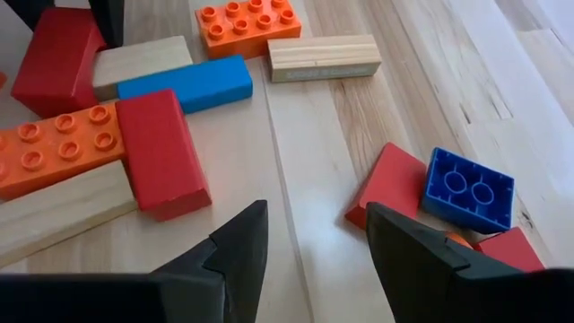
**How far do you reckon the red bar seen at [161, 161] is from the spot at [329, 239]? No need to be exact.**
approx. 4 inches

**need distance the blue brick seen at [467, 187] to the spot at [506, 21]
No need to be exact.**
approx. 7 inches

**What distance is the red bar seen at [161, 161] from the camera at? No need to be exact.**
approx. 5 inches

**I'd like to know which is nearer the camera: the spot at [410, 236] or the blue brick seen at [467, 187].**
the spot at [410, 236]

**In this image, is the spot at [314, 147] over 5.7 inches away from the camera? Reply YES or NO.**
YES

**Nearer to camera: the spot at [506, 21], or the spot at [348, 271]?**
the spot at [348, 271]

